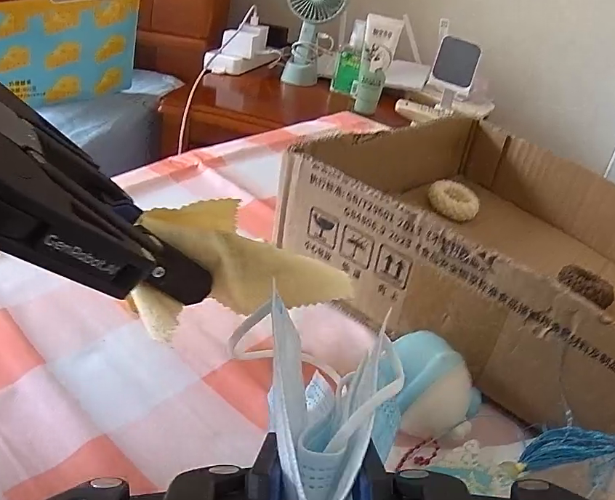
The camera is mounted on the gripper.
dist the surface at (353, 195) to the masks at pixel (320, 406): 17.5 cm
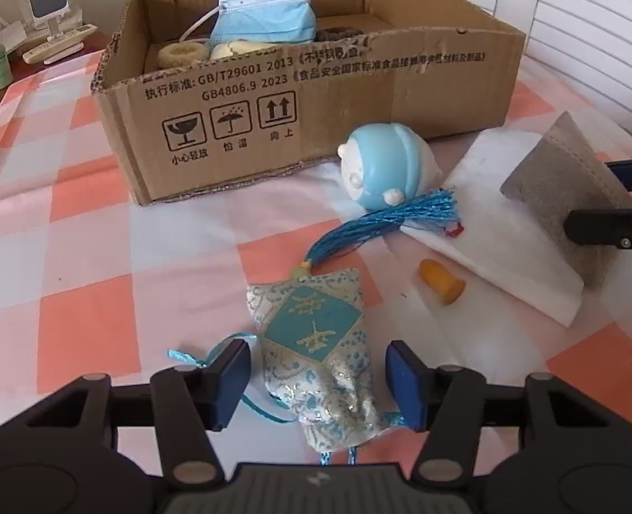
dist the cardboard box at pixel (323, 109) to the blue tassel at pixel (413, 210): 7.2 cm
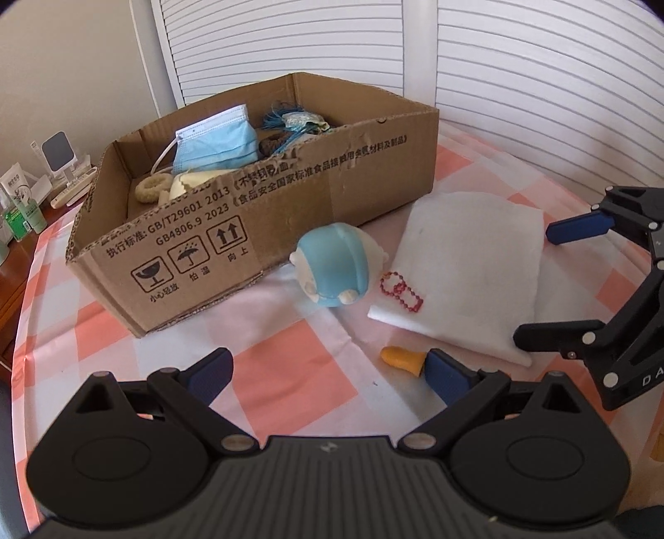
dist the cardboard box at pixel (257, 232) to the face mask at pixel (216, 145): 14.5 cm
